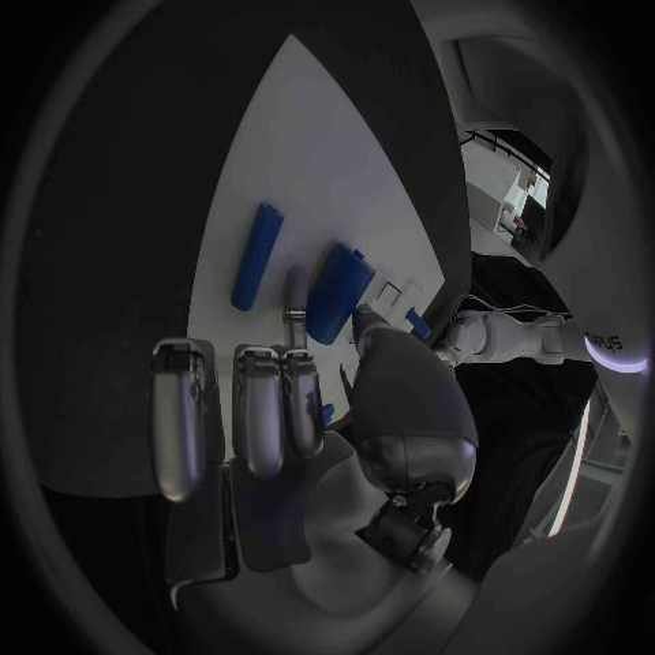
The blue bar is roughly 1.4 centimeters across.
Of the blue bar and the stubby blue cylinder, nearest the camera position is the blue bar.
